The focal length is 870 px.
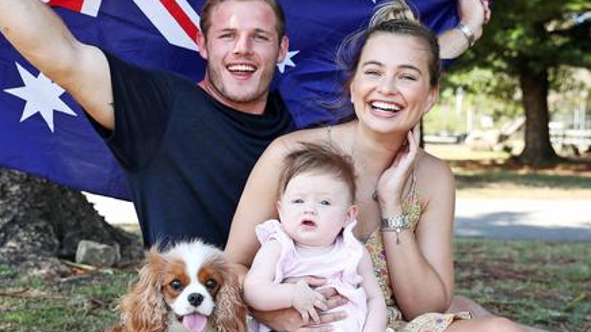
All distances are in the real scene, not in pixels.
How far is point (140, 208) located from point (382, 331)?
123 centimetres

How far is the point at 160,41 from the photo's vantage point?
4.69 m

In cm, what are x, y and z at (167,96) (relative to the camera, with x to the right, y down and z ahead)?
(-50, -27, 344)

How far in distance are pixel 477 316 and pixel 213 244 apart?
3.95ft

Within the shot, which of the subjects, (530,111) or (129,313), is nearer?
(129,313)

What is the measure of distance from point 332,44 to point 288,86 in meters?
0.38

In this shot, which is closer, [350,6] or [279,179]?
[279,179]

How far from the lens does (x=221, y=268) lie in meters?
2.93

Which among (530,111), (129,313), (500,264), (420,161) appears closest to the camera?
(129,313)

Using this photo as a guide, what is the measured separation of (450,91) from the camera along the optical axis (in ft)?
99.4

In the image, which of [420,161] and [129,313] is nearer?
[129,313]

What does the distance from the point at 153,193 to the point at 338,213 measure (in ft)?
2.79

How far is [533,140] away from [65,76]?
25.4 m

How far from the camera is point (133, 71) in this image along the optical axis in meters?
3.40

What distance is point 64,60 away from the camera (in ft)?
10.4

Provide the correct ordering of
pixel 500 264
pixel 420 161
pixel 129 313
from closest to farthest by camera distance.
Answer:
pixel 129 313 < pixel 420 161 < pixel 500 264

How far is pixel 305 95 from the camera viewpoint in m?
4.89

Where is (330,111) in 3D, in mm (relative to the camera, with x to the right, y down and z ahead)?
(154, -241, 3877)

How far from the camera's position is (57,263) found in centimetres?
682

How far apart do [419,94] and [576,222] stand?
945 cm

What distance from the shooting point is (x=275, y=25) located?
371cm

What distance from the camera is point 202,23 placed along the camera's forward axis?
12.4 feet

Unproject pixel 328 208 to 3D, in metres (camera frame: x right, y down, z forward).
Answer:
(0.11, 0.14, 3.00)
